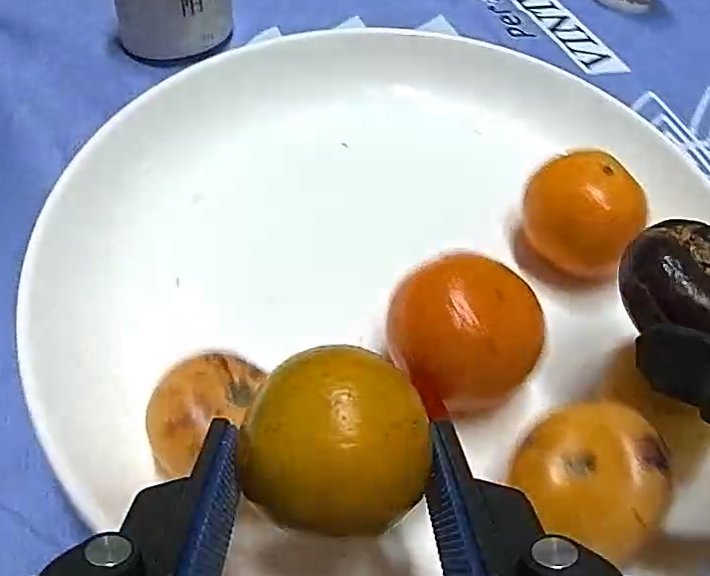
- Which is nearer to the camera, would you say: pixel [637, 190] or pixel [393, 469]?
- pixel [393, 469]
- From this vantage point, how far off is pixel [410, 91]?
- ~268 mm
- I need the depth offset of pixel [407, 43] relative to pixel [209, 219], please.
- ~39 mm
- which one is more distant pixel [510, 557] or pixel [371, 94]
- pixel [371, 94]
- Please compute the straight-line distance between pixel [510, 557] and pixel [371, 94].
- ~226 mm
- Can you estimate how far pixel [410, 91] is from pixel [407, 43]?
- ~23 mm
